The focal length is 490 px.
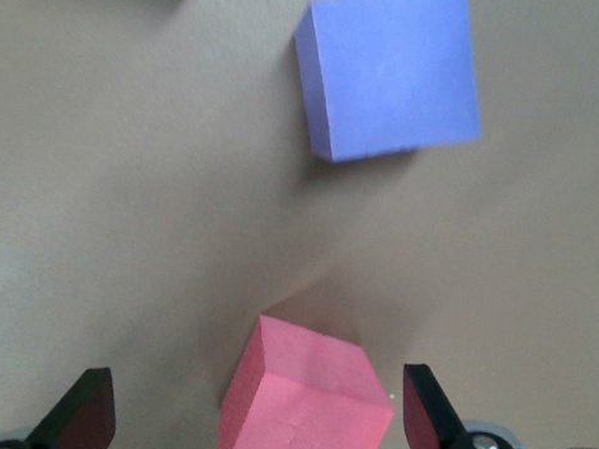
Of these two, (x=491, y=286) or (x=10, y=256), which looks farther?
(x=491, y=286)

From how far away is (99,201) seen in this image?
0.777ft

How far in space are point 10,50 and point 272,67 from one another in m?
0.121

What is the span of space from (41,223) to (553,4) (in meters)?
0.276

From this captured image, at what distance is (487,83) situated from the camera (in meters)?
0.246

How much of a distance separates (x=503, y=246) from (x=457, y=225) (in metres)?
0.029

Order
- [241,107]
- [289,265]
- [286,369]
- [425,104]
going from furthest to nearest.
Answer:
[289,265] > [241,107] > [286,369] > [425,104]

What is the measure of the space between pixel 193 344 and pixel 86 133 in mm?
119

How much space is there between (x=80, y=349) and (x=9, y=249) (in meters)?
0.062

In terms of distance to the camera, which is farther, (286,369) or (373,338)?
(373,338)

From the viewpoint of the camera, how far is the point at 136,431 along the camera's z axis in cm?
26.5

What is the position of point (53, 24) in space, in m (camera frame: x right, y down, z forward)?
(-0.113, -0.092, 0.217)

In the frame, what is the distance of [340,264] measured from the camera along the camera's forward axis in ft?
0.845

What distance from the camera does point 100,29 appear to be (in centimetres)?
22.0

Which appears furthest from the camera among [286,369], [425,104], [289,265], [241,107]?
[289,265]

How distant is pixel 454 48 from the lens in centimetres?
18.2

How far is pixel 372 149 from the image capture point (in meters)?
0.186

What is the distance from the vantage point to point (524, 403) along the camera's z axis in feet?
0.946

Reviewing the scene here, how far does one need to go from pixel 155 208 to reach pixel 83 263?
1.79 inches

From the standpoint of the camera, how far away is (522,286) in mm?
272

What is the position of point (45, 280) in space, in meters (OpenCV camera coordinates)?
(-0.126, 0.028, 0.242)

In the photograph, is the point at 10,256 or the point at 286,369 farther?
the point at 10,256

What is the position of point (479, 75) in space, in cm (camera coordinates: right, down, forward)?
(9.0, -7.5, 24.4)
